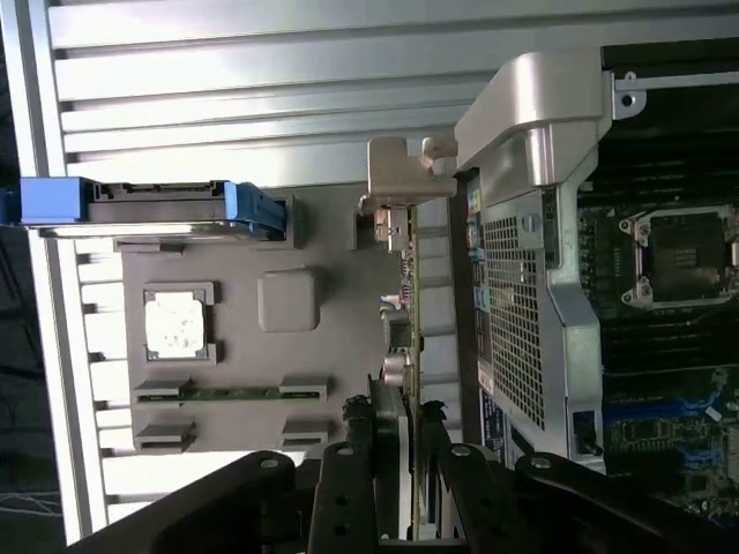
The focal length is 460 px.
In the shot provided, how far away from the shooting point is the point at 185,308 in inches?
13.44

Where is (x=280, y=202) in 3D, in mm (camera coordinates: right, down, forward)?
(-61, -55, 315)

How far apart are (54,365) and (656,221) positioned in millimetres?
486

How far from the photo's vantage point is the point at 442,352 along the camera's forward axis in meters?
0.366

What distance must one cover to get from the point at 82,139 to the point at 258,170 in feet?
0.462

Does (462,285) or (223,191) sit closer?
(223,191)

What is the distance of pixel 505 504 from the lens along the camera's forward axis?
83mm

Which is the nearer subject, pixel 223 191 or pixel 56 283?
pixel 223 191

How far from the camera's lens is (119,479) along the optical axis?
1.222ft

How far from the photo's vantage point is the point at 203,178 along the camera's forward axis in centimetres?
35.8

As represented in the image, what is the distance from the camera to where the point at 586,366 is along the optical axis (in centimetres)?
19.8

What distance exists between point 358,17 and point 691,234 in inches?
12.01

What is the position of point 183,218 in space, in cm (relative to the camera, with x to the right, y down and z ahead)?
(-8.5, -2.9, 20.7)

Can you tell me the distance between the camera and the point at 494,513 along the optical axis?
80 mm

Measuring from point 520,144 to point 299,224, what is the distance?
0.176m

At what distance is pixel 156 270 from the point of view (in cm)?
35.2

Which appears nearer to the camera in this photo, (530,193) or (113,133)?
(530,193)

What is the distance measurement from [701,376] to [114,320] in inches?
18.41

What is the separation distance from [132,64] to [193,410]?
276 mm

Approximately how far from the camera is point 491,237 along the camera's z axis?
29.4cm

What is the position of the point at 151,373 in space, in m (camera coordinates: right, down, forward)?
(-0.170, 0.071, 0.355)
